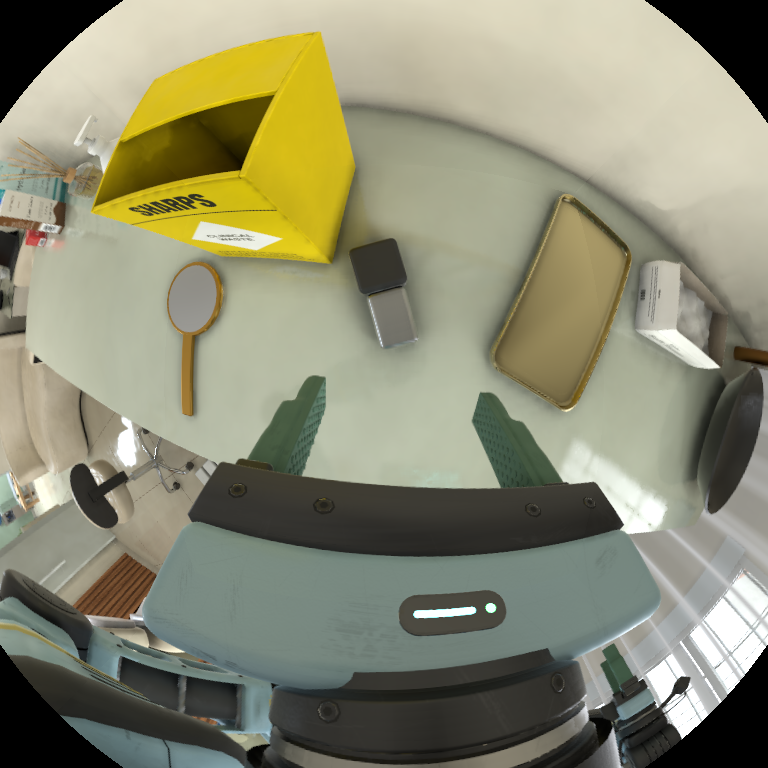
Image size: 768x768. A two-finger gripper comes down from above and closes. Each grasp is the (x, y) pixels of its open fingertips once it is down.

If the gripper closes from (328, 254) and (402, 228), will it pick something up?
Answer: No

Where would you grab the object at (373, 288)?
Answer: [[353, 305], [417, 289]]

